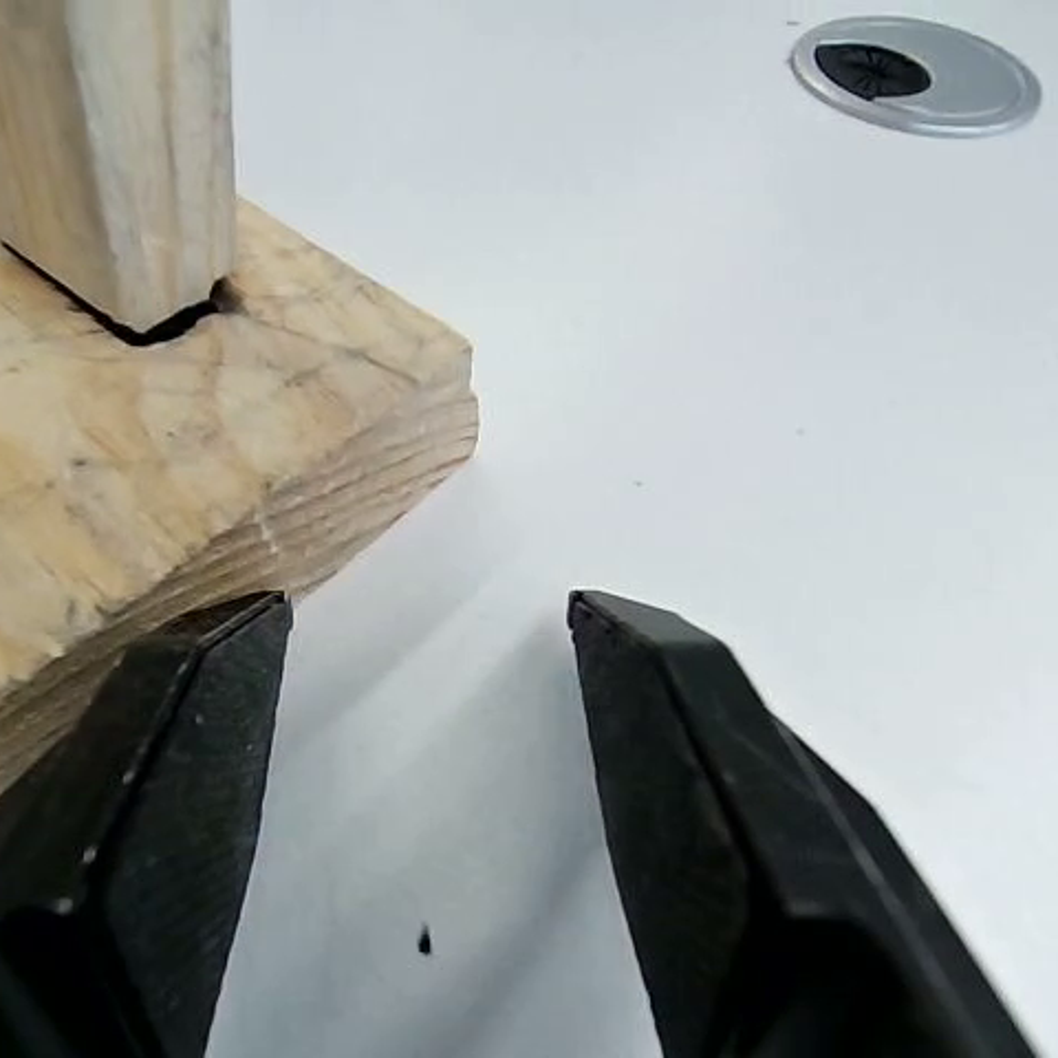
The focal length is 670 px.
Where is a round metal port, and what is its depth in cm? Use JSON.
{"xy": [911, 76], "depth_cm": 19.4}
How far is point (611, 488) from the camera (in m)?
0.128
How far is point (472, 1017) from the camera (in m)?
0.088
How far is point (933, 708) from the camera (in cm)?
10.8
